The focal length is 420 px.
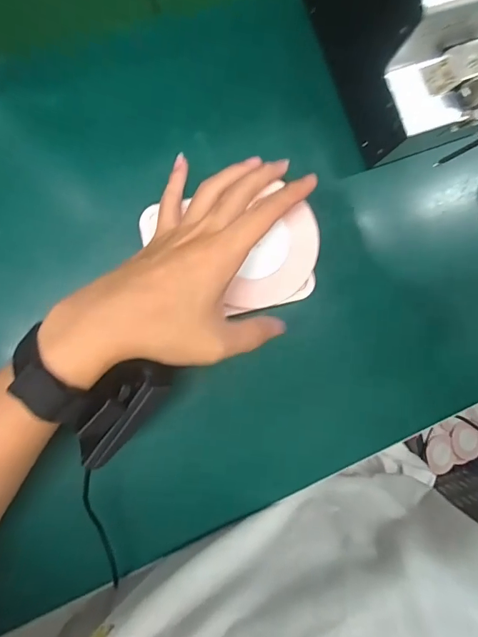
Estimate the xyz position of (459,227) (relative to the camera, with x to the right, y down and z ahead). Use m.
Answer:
(0.223, -0.096, 0.403)

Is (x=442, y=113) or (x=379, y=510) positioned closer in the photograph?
(x=442, y=113)

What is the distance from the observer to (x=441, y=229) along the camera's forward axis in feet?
1.355

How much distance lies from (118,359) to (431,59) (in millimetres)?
316

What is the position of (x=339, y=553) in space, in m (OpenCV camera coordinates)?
(0.077, 0.172, 0.337)

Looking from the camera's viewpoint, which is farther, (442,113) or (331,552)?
(331,552)

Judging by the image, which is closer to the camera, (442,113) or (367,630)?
(367,630)

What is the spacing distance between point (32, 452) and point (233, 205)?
0.712ft

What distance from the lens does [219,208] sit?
0.940 feet

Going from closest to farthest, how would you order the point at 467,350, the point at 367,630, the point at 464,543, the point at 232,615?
the point at 367,630, the point at 232,615, the point at 464,543, the point at 467,350

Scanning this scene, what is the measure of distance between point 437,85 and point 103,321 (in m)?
0.303

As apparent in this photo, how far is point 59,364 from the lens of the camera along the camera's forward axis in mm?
262

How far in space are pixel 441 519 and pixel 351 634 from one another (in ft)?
0.587

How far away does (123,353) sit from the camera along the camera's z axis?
263 mm

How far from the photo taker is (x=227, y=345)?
0.927ft

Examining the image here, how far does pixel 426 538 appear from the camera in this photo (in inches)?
13.39

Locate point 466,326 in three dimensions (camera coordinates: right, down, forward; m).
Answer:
(0.214, 0.004, 0.383)

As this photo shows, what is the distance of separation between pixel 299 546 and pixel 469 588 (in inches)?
4.87

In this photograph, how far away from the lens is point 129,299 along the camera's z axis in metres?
0.261

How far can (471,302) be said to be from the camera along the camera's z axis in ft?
1.247

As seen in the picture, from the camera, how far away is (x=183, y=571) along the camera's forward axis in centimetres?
31.8

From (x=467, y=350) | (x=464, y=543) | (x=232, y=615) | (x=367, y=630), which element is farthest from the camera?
(x=467, y=350)

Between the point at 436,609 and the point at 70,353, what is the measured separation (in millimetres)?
245
